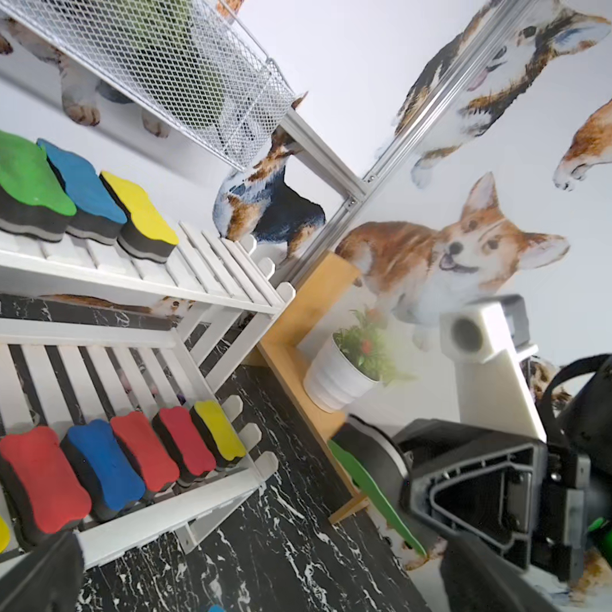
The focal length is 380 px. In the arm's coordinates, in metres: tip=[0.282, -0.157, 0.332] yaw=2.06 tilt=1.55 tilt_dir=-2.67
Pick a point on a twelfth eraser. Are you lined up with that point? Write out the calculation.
Twelfth eraser: at (378, 497)
Spot straight below the gripper: below the image
Offset right in the image ≈ 0.097 m
Offset up in the image ≈ 0.083 m
Image right, in the arm's axes = (cos(yaw), sin(yaw)) = (cos(2.06), sin(2.06)) = (-0.470, 0.883)
Image up, in the arm's axes = (-sin(yaw), cos(yaw)) = (-0.883, -0.470)
Move = offset right × image right + offset up × image up = 0.097 × (-0.470, 0.883) + 0.083 × (-0.883, -0.470) = (-0.119, 0.047) m
Goal = tip + move = (0.282, -0.157) + (-0.119, 0.047) = (0.163, -0.110) m
Distance to move = √((-0.119)² + 0.047²) = 0.128 m
Lined up (within 0.02 m)? 0.128 ≥ 0.02, so no
